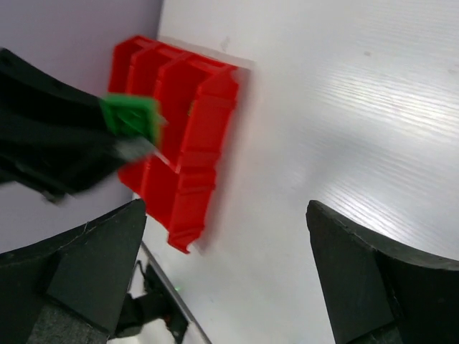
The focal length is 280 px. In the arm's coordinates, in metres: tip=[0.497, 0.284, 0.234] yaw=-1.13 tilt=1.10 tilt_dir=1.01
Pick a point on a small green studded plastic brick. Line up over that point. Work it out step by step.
Small green studded plastic brick: pixel (130, 115)
Where the gripper would land: (381, 184)
Error right in the picture ≈ -0.087 m
Error up in the picture ≈ 0.057 m
Picture right, in the arm's axes = (cos(yaw), sin(yaw)) = (cos(-1.13), sin(-1.13)) = (0.427, -0.904)
Picture up, in the arm's axes = (-sin(yaw), cos(yaw)) = (0.904, 0.427)
Move = error right × picture right + error up × picture up = -0.087 × (0.427, -0.904) + 0.057 × (0.904, 0.427) = (0.014, 0.103) m
Target = tip + move = (0.497, 0.284) + (0.014, 0.103) = (0.511, 0.387) m
Distance to move = √(0.014² + 0.103²) = 0.104 m
Lined up before the move (within 0.02 m)? 0.104 ≥ 0.02, so no
